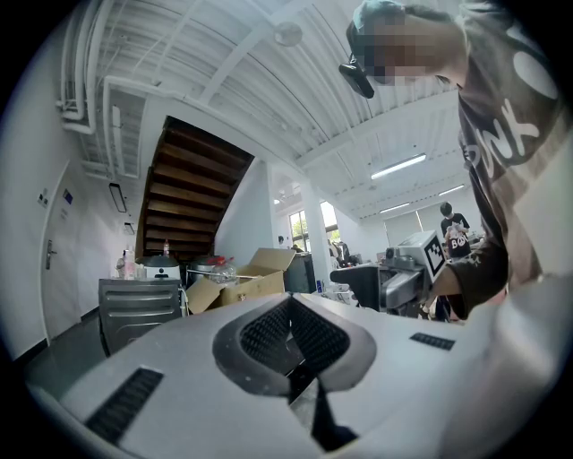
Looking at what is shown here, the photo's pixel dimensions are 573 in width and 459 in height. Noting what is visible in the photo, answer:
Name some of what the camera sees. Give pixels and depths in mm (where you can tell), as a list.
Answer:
- cardboard box (243, 283): 907 mm
- grey metal cabinet (138, 305)

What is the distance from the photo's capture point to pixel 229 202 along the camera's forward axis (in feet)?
7.143

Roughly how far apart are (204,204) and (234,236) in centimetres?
73.8

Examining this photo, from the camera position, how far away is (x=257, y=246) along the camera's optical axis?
177.6cm

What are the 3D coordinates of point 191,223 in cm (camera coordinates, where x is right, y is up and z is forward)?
(-170.0, 7.8, 207.7)

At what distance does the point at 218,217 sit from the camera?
7.542 feet

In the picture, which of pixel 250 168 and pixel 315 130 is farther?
pixel 250 168

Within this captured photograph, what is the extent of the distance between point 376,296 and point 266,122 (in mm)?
2035

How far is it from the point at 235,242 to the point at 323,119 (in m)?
2.274

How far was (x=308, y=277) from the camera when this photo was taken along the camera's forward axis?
207.8cm

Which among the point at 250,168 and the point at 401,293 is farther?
the point at 250,168

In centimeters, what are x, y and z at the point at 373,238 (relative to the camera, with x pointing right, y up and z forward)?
(413.8, -52.2, 585.4)

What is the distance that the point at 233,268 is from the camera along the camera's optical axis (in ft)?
3.452

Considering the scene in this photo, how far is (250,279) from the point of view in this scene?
1.220 m

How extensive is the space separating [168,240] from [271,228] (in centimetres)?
203.0

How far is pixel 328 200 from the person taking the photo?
3.406 metres

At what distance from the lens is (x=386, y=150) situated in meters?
2.088

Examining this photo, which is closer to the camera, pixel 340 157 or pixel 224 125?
pixel 224 125
